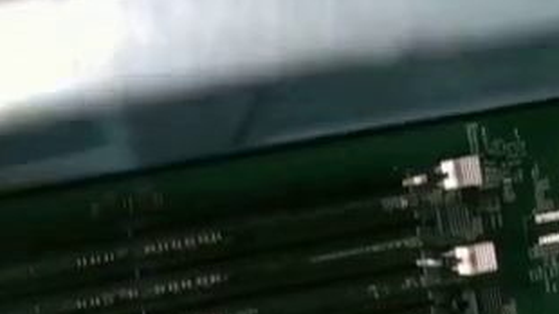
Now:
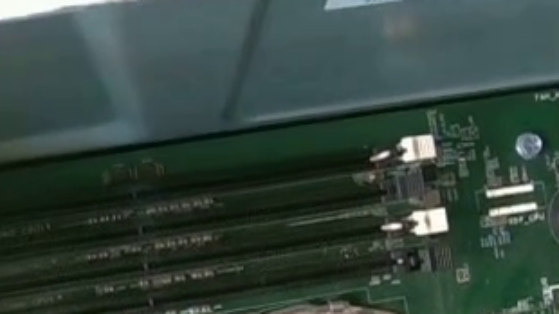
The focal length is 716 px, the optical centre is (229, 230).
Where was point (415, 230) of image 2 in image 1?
[458, 268]
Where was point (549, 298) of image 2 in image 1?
out of view
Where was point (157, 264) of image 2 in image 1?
[158, 311]
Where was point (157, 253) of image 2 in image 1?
[158, 298]
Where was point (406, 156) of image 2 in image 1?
[447, 182]
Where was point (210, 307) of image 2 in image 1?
out of view
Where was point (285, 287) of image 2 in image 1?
out of view
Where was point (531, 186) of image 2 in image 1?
out of view
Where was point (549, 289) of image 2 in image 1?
out of view
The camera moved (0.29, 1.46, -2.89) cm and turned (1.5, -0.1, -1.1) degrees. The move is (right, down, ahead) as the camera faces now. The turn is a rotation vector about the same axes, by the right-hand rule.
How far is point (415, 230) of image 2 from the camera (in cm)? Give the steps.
Same point in image 1: (458, 268)
Lens distortion: small
Corrected for the turn = (458, 268) rotated by (-1.5, 0.1, 1.1) degrees = (459, 291)
Shift in y = 291 - 230 = 61 px
Pixels from centre = 291 - 230 = 61 px
Depth = (focal length * move down - pixels from centre * move ahead) / shift = (716 * 1.46 - 61 * (-2.89)) / 61 = (1045.36 - (-176.29)) / 61 = 1221.65 / 61 = 20.0 cm
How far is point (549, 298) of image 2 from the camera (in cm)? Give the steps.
Same point in image 1: out of view, so can't triangulate
Estimated depth ≈ 21.5 cm
